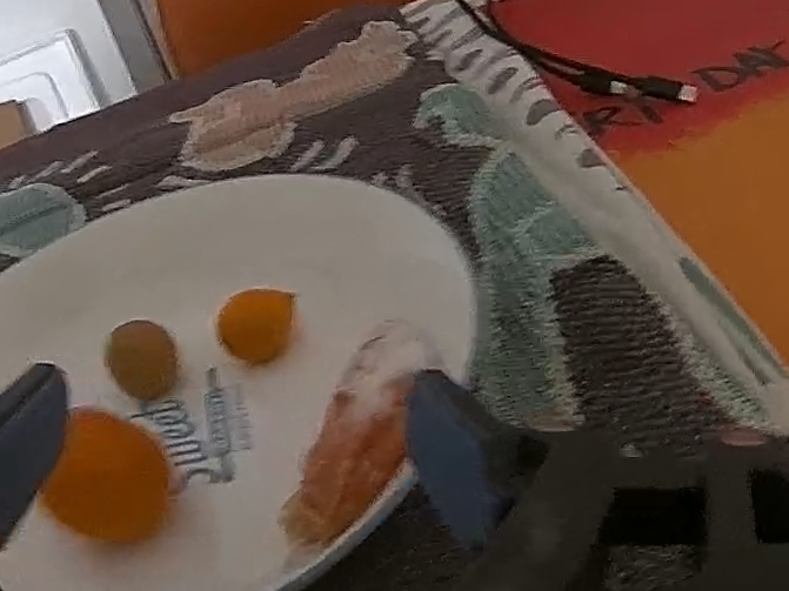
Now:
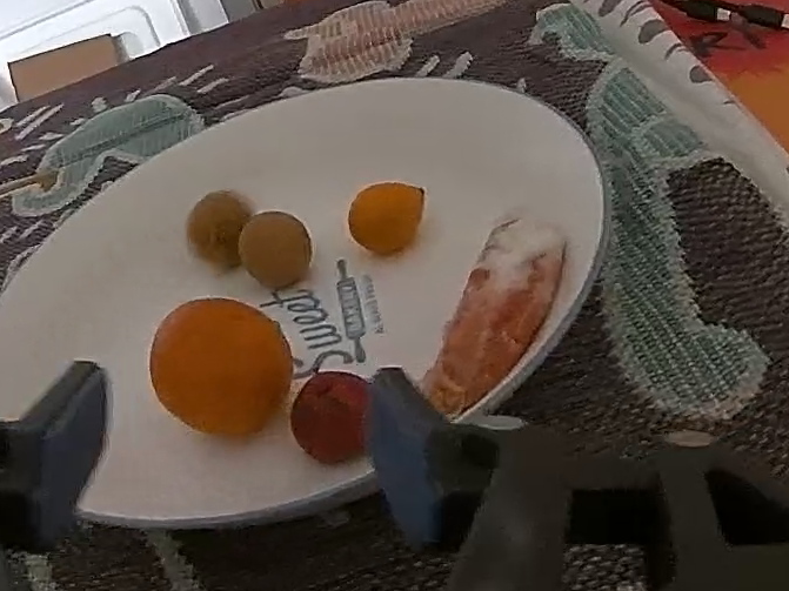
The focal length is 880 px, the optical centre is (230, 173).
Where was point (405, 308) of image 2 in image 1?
[272, 427]
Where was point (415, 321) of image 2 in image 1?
[282, 442]
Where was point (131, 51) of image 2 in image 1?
[36, 120]
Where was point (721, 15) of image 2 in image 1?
[615, 89]
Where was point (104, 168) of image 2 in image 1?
out of view
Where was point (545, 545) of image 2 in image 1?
on the gripper
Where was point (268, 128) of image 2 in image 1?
[138, 229]
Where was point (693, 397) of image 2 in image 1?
hidden
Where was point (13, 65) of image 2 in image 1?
out of view
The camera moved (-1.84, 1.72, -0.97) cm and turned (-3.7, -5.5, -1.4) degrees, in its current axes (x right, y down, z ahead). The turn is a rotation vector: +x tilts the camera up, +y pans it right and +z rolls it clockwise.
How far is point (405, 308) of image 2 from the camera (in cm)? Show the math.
In image 1: (272, 427)
Lens distortion: too large to triangulate
Depth ≈ 27.1 cm
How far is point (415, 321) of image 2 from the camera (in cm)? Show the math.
In image 1: (282, 442)
Lens distortion: too large to triangulate
Depth ≈ 26.3 cm
